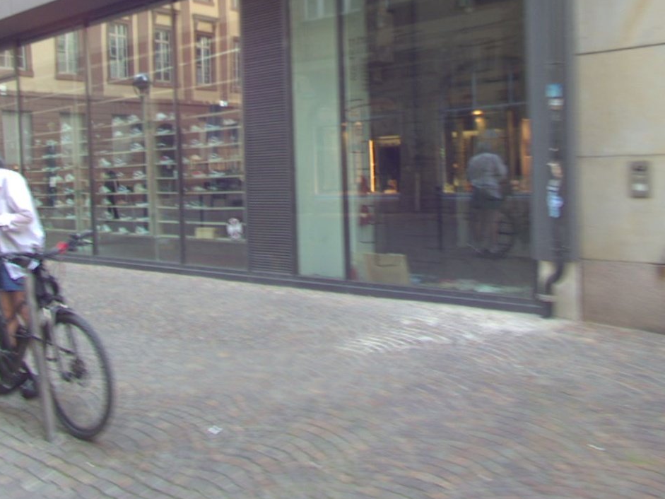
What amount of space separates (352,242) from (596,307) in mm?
2499

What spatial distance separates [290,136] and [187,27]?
2756 mm

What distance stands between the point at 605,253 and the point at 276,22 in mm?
4256

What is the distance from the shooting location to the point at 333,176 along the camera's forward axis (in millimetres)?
8183

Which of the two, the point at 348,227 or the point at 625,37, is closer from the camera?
the point at 625,37

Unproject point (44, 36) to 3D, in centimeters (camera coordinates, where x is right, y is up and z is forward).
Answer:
(-510, 365, 1171)

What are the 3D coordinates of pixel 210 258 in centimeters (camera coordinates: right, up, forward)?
(-193, -14, 1101)

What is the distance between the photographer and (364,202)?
8.13 meters

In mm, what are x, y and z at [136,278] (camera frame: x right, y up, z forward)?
(-2655, -379, 9371)

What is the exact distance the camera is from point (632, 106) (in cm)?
591

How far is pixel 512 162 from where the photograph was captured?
463 inches

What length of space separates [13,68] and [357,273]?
7570 millimetres

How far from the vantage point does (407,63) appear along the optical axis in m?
18.3

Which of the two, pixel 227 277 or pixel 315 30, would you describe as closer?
pixel 315 30

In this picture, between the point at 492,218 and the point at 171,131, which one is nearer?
the point at 171,131

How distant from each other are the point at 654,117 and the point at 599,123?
1.32 ft

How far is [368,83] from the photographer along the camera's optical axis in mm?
8214

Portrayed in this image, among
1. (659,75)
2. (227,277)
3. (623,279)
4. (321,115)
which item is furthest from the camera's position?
(227,277)

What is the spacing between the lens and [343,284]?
25.6 feet

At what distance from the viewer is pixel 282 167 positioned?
26.6ft

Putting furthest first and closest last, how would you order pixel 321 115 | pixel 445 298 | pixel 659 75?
pixel 321 115 > pixel 445 298 > pixel 659 75

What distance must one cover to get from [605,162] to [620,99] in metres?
0.51

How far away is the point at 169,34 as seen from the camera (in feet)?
32.4
